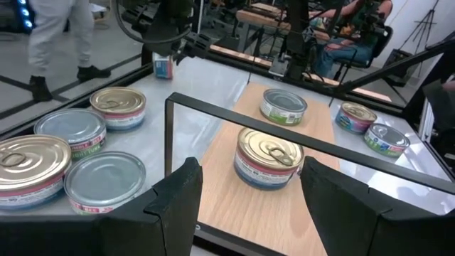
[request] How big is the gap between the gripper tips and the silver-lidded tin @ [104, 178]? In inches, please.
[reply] Approx. 9.2 in.
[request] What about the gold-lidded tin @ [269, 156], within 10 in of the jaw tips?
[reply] Yes.
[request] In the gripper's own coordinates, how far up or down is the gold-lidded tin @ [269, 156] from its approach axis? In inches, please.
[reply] 2.8 in down.
